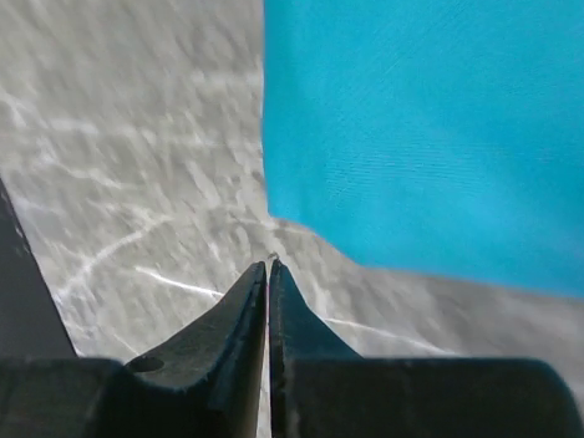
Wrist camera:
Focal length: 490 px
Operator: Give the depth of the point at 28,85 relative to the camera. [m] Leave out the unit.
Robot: 0.288
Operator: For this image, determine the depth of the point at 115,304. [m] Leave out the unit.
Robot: 0.303
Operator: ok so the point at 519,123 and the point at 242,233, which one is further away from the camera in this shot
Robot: point at 242,233
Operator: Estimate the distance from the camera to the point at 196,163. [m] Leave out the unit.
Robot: 0.234
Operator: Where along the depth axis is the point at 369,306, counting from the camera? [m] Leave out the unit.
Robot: 0.205
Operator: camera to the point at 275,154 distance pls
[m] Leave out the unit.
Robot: 0.203
